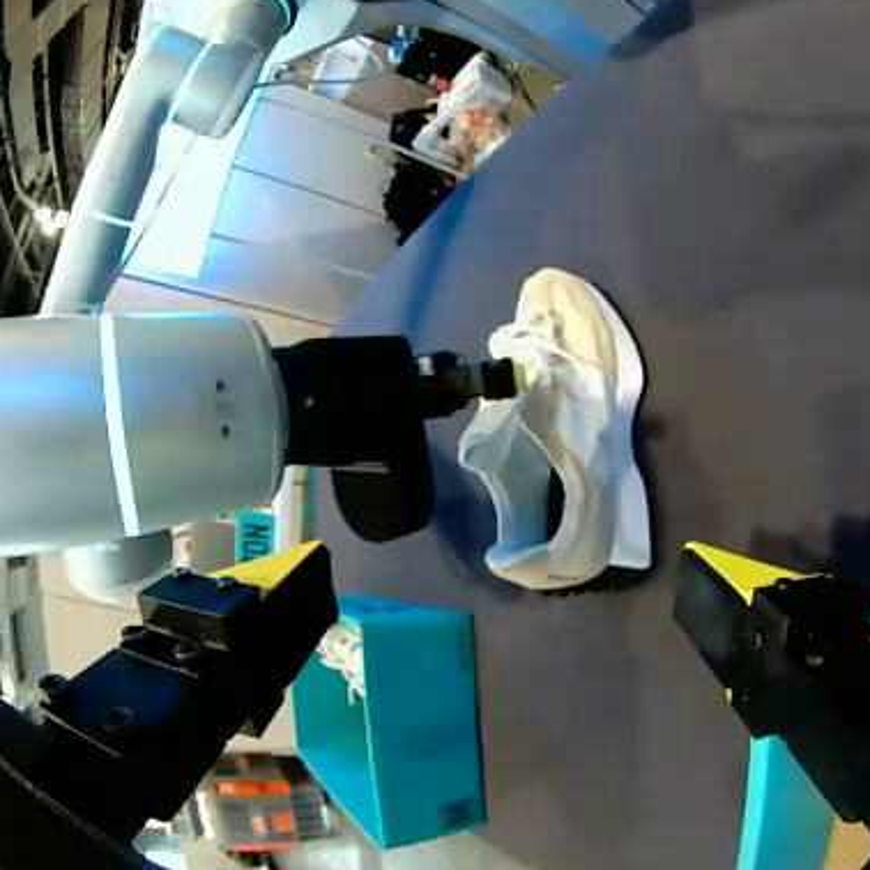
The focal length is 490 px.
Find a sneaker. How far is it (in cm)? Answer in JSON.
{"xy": [571, 429], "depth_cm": 34.6}
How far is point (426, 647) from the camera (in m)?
0.47
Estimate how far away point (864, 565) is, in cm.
22.1
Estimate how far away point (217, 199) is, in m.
1.72
